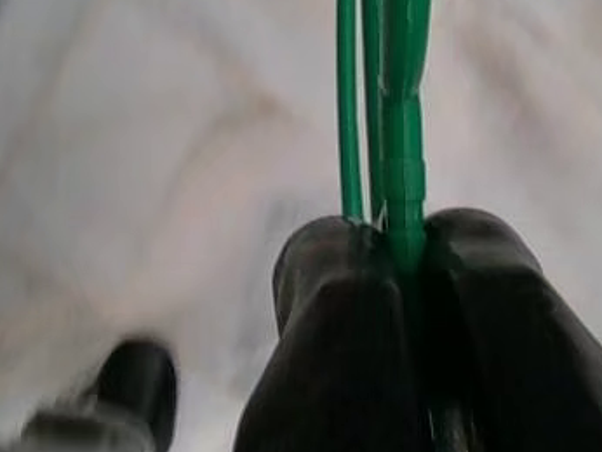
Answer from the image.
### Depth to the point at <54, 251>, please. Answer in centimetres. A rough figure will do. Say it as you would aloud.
sixty-five centimetres

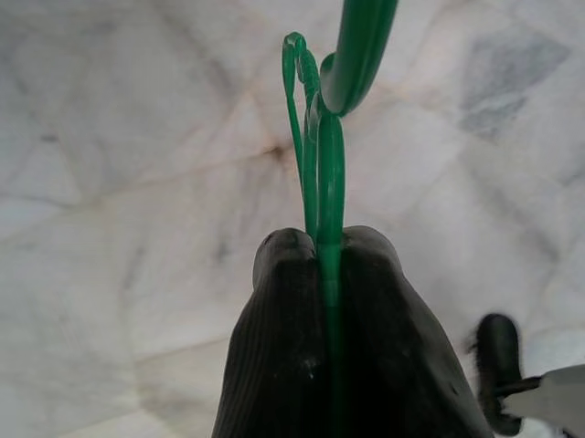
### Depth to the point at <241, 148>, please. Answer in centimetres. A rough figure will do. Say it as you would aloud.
seventy-one centimetres

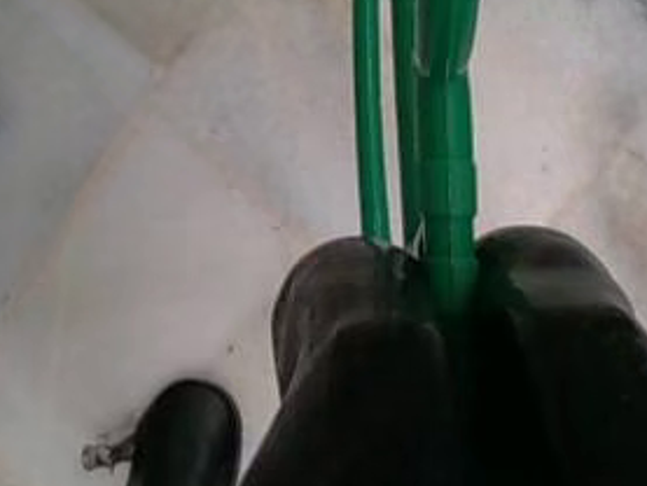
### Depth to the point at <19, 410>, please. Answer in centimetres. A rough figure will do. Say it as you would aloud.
sixty-four centimetres

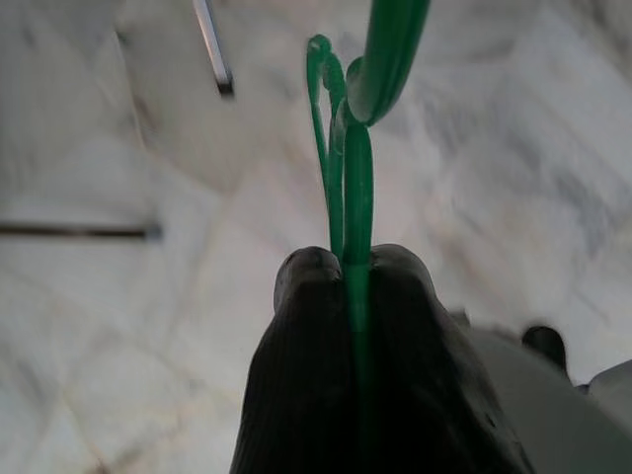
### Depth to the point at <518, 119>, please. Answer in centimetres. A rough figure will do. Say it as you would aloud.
sixty-five centimetres

